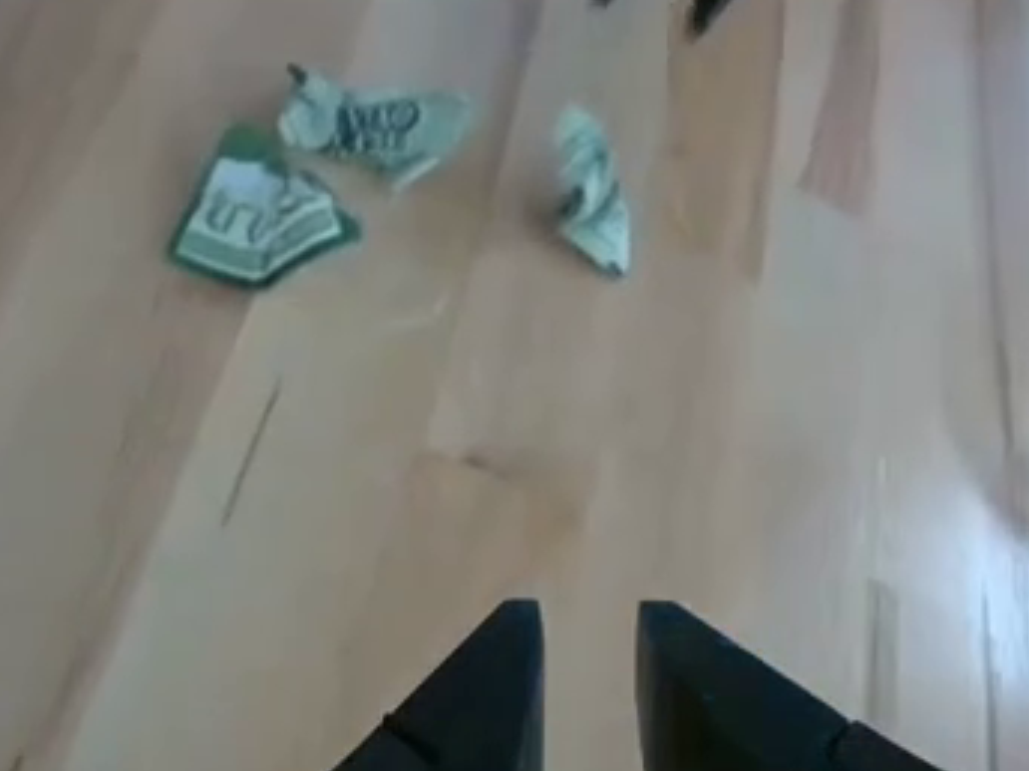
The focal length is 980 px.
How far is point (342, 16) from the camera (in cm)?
25.5
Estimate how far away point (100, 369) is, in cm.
19.4
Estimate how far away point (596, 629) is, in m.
0.223
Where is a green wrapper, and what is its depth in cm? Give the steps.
Location: (267, 222)
Edges: (242, 285), (298, 172)
Size in the image = √((298 - 242)² + (285 - 172)²) = 126 px
True size ≈ 2.8 cm
Depth = focal length × true size / size in the image = 980 × 2.8 / 126 = 21.8 cm
